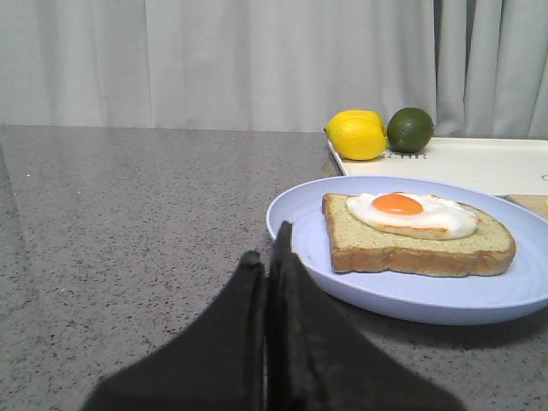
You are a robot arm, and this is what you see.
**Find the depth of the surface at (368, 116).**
61.5 cm

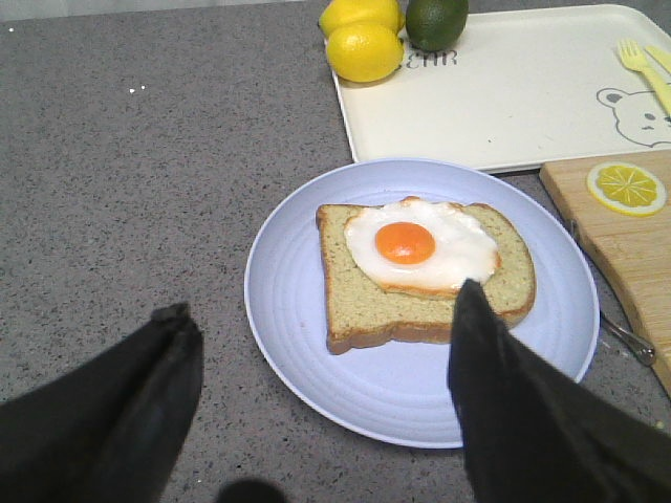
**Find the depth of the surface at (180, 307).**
10.2 cm

